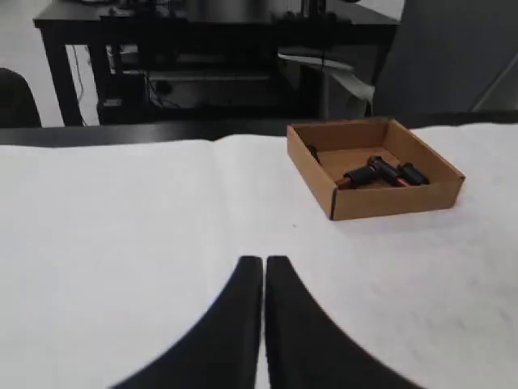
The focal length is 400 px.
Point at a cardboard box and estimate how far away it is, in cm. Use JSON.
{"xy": [344, 143], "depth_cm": 55.5}
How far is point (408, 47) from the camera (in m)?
1.155
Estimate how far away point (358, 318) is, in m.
0.317
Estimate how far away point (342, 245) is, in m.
0.388
